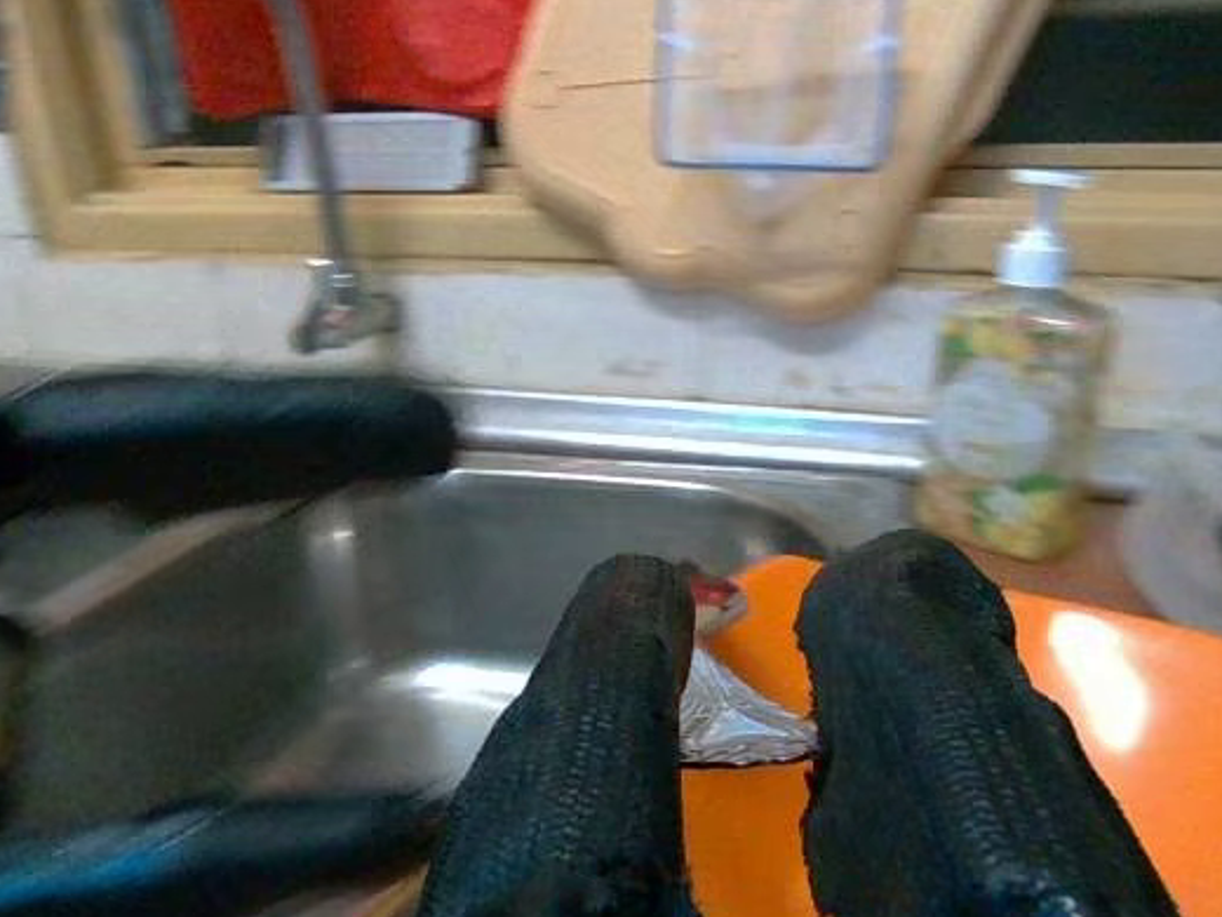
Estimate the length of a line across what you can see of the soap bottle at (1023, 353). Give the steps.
Real size ≈ 17.9 cm
Edges: (992, 549), (1052, 172)
Size in pixels = sqrt((1052 - 992)^2 + (549 - 172)^2) = 382 px
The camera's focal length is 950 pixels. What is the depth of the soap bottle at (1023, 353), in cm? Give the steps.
Depth = focal length * real size / size in pixels = 950 * 17.9 / 382 = 44.5 cm
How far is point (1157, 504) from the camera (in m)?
0.47
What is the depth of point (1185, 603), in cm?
38.3
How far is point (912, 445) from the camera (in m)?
0.57
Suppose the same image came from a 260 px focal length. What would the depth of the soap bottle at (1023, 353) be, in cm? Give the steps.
Depth = focal length * real size / size in pixels = 260 * 17.9 / 382 = 12.2 cm
